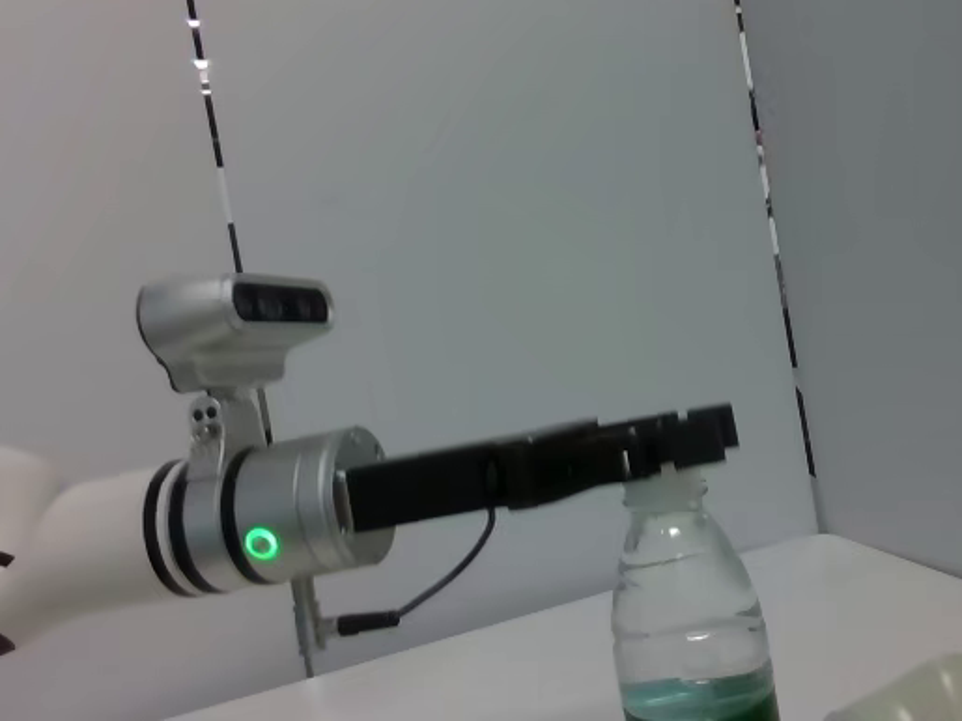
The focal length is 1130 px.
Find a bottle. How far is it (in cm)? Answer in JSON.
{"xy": [692, 630], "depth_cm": 42.3}
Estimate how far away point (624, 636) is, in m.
0.437
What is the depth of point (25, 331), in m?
0.733
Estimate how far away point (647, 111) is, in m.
0.883
